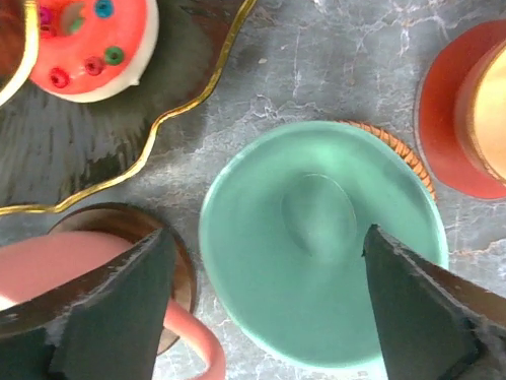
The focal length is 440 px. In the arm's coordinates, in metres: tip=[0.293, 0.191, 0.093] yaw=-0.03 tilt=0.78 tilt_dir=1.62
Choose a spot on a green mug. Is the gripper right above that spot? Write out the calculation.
Green mug: pixel (315, 182)
Going straight down, the gripper lands at: (280, 211)
Error right in the image ≈ 0.017 m
Error up in the image ≈ 0.013 m
Image right, in the arm's axes = (cos(yaw), sin(yaw)) = (cos(-0.03), sin(-0.03)) = (1.000, -0.030)
Image up, in the arm's axes = (-sin(yaw), cos(yaw)) = (0.030, 1.000)
Move = error right × image right + error up × image up = 0.017 × (1.000, -0.030) + 0.013 × (0.030, 1.000) = (0.017, 0.012) m
Goal = tip + move = (0.293, 0.191) + (0.017, 0.012) = (0.310, 0.203) m
Distance to move = √(0.017² + 0.012²) = 0.021 m
Lined up (within 0.02 m)? 0.021 ≥ 0.02, so no
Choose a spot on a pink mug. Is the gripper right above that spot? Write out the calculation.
Pink mug: pixel (2, 278)
Going straight down, the gripper lands at: (280, 211)
Error right in the image ≈ -0.080 m
Error up in the image ≈ -0.009 m
Image right, in the arm's axes = (cos(yaw), sin(yaw)) = (cos(-0.03), sin(-0.03)) = (1.000, -0.030)
Image up, in the arm's axes = (-sin(yaw), cos(yaw)) = (0.030, 1.000)
Move = error right × image right + error up × image up = -0.080 × (1.000, -0.030) + (-0.009) × (0.030, 1.000) = (-0.080, -0.007) m
Goal = tip + move = (0.293, 0.191) + (-0.080, -0.007) = (0.213, 0.184) m
Distance to move = √((-0.080)² + (-0.007)²) = 0.080 m
Lined up (within 0.02 m)? 0.080 ≥ 0.02, so no
